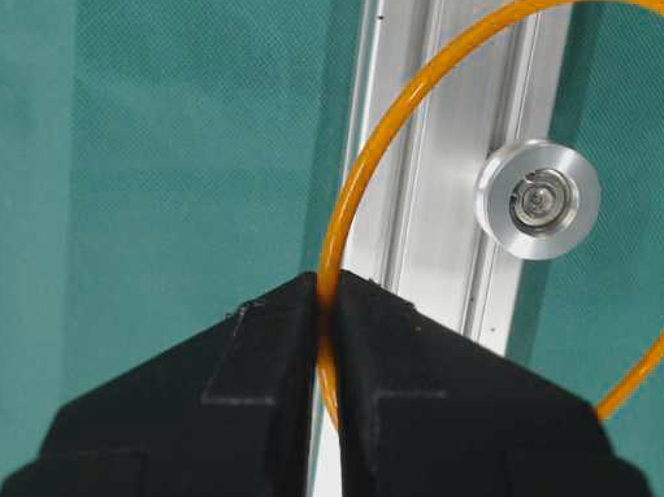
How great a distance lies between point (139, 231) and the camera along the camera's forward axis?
0.291 m

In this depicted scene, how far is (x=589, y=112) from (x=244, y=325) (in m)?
0.223

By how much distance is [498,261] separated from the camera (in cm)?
28.3

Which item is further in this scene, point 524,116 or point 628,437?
point 628,437

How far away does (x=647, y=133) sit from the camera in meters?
0.307

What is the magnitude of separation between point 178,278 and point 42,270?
4.7 cm

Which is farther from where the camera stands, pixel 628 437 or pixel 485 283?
pixel 628 437

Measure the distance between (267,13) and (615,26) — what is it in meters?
0.120

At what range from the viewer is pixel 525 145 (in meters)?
0.232

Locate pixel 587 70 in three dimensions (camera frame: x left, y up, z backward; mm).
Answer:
(-89, 62, -297)

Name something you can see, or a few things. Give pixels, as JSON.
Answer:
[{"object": "orange rubber band", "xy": [437, 68]}]

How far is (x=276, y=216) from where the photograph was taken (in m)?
0.296

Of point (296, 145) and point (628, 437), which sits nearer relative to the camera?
point (296, 145)

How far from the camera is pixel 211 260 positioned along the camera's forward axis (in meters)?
0.297

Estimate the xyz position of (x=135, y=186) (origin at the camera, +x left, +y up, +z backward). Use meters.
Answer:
(0.067, 0.021, -0.286)

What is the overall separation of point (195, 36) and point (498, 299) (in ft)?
0.437

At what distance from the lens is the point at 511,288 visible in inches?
11.26

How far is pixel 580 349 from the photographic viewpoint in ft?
1.077
